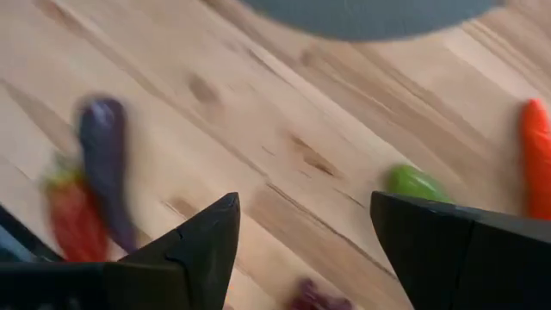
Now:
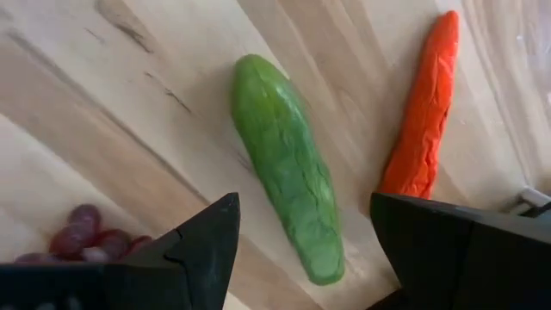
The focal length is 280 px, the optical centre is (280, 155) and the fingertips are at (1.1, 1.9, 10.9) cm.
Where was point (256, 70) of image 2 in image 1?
[401, 171]
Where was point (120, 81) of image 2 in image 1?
[320, 196]
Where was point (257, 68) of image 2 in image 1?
[402, 170]
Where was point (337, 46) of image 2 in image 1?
[450, 143]
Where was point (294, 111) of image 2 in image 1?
[434, 190]
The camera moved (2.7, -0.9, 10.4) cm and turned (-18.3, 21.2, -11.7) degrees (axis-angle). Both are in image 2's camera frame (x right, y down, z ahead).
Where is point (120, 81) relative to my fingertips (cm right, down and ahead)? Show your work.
Same point in image 1: (320, 196)
Lens distortion: small
With the camera's turn undone = (320, 196) rotated by (18.3, -21.2, 11.7) degrees = (215, 102)
Shift in x = 215 - 120 = 95 px
Pixels from centre = 215 - 280 = -65 px
Depth = (focal length × move right - pixels from centre × move ahead) / shift = (280 × 2.7 - (-65) × 10.4) / 95 = (756 - (-676)) / 95 = 1432 / 95 = 15.1 cm
Right of the camera = (x - centre x) × depth / focal length = (120 - 280) × 15.1 / 280 = -8.6 cm
Down from the camera = (y - centre y) × depth / focal length = (81 - 155) × 15.1 / 280 = -4.0 cm
Offset = (right, down, depth) - fingertips = (-8.6, -4.0, 15.1) - (1.1, 1.9, 10.9) = (-9.7, -5.9, 4.2) cm
Would the fingertips close on that exact spot? no
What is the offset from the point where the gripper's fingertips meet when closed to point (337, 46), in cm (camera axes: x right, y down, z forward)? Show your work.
Same point in image 1: (450, 143)
Lens distortion: small
With the camera's turn undone = (450, 143) rotated by (18.3, -21.2, 11.7) degrees = (342, 79)
Shift in y = 79 - 46 = 33 px
Pixels from centre = 79 - 155 = -76 px
Depth = (focal length × move down - pixels from centre × move ahead) / shift = (280 × (-0.9) - (-76) × 10.4) / 33 = (-252 - (-790.4)) / 33 = 538.4 / 33 = 16.3 cm
Right of the camera = (x - centre x) × depth / focal length = (337 - 280) × 16.3 / 280 = 3.3 cm
Down from the camera = (y - centre y) × depth / focal length = (46 - 155) × 16.3 / 280 = -6.3 cm
Offset = (right, down, depth) - fingertips = (3.3, -6.3, 16.3) - (1.1, 1.9, 10.9) = (2.2, -8.2, 5.4) cm
Would the fingertips close on that exact spot? no
